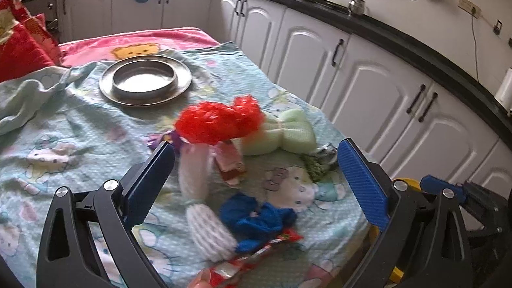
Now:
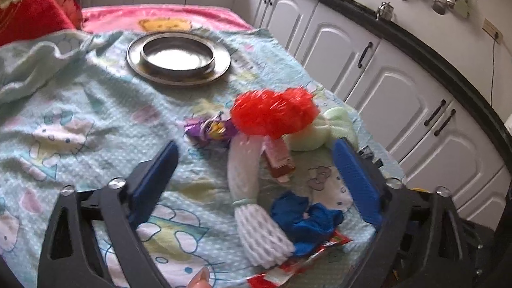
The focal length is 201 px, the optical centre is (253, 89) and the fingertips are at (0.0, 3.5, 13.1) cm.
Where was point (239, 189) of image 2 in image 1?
[187, 191]
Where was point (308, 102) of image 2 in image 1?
[251, 108]
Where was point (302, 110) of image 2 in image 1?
[242, 117]
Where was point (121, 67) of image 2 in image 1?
[95, 95]
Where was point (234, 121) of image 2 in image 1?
[178, 133]
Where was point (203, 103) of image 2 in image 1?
[165, 120]
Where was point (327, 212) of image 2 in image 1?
[275, 211]
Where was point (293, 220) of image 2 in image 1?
[238, 218]
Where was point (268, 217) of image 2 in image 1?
[213, 215]
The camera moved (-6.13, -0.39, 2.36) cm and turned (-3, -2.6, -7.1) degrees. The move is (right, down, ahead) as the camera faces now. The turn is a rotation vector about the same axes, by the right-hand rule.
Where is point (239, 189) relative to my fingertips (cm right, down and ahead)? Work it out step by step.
In image 1: (187, 191)
Lens distortion: too large to triangulate
Depth ≈ 17.3 cm
Right of the camera ≈ -1.4 cm
Down from the camera ≈ 9.4 cm
From the fingertips = (right, down, depth) - fingertips = (-1.4, 9.4, 17.3) - (0.0, 3.5, 13.1) = (-1.4, 5.9, 4.2) cm
If I closed now, would that point be between the fingertips? no
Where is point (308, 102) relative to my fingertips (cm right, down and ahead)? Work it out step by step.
In image 1: (251, 108)
Lens distortion: small
With the camera's turn undone = (251, 108) rotated by (3, 2.6, 7.1) degrees = (258, 98)
Shift in x = 258 - 308 = -50 px
Pixels from centre = 258 - 253 = 5 px
Depth = (focal length · move right - pixels from centre · move ahead) / shift = (201 · (-6.13) - 5 · 2.36) / (-50) = (-1232.13 - 11.8) / (-50) = -1243.93 / (-50) = 24.9 cm
Right of the camera = (x - centre x) · depth / focal length = (308 - 253) · 24.9 / 201 = 6.8 cm
Down from the camera = (y - centre y) · depth / focal length = (102 - 89) · 24.9 / 201 = 1.6 cm
From the fingertips = (right, down, depth) - fingertips = (6.8, 1.6, 24.9) - (0.0, 3.5, 13.1) = (6.8, -1.9, 11.8) cm
If I closed now, would that point be between the fingertips? no
